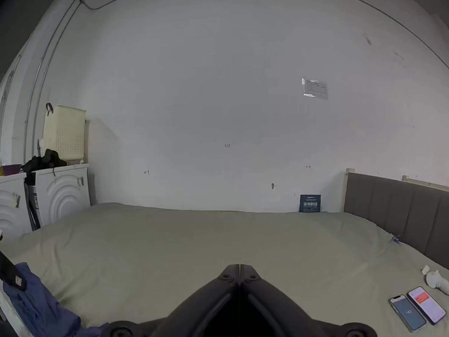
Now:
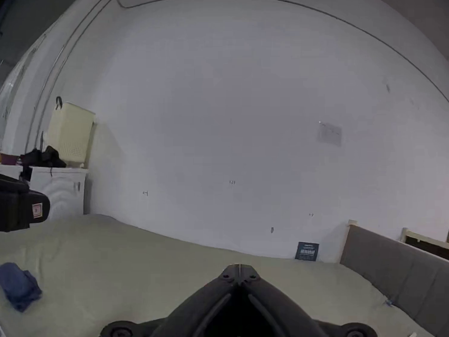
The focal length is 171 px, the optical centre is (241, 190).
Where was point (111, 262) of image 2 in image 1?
[123, 235]
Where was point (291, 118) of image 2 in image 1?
[274, 78]
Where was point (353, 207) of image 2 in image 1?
[348, 156]
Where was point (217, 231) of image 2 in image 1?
[220, 195]
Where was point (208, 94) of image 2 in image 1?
[191, 68]
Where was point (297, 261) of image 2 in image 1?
[301, 215]
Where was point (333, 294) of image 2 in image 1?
[339, 236]
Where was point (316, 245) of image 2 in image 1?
[318, 197]
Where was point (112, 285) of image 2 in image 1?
[125, 251]
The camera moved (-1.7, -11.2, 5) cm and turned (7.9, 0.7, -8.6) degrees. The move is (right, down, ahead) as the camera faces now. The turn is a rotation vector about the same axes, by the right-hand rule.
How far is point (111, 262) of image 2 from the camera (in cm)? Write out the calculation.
In image 1: (123, 235)
Lens distortion: too large to triangulate
Depth by eye: about 58.7 cm
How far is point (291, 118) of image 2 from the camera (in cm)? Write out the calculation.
In image 1: (274, 78)
Lens distortion: too large to triangulate
Depth by eye: about 117.0 cm
